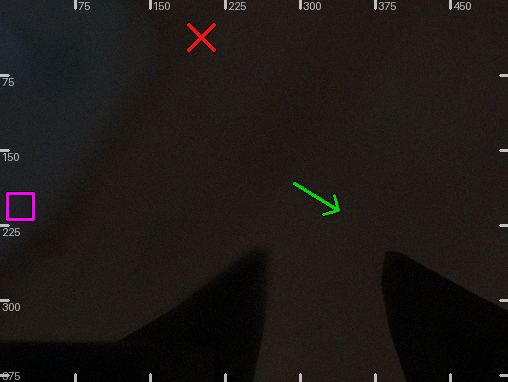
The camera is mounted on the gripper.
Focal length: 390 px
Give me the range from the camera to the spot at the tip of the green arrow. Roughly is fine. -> about 27 cm
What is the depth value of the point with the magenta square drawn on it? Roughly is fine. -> about 29 cm
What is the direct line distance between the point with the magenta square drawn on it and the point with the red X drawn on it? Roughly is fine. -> about 17 cm
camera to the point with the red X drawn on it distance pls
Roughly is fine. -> about 25 cm
